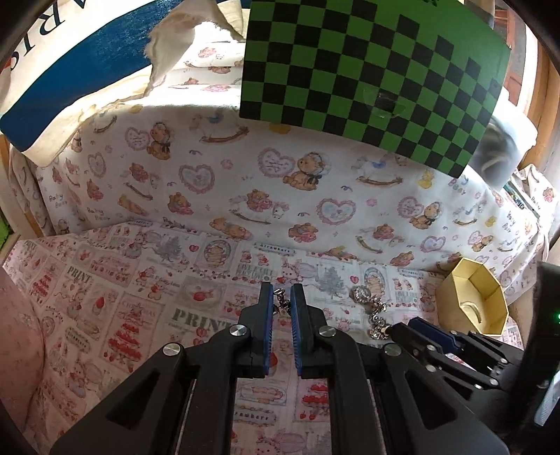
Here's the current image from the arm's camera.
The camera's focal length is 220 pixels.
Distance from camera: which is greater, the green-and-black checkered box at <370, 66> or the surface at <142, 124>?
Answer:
the surface at <142, 124>
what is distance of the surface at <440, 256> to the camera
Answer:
roughly 0.220 metres
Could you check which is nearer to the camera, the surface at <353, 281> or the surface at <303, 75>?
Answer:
the surface at <303, 75>
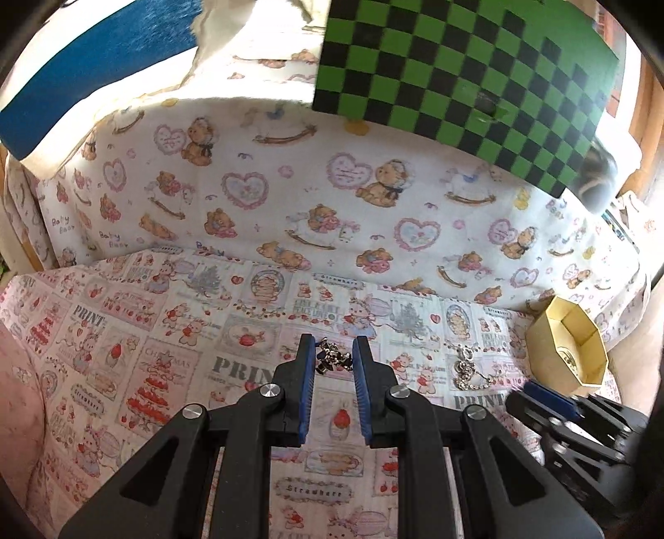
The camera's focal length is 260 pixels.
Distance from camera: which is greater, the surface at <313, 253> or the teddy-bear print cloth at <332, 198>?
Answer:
the surface at <313, 253>
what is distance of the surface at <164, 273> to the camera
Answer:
roughly 0.195 metres
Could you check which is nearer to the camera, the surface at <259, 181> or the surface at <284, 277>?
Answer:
the surface at <259, 181>
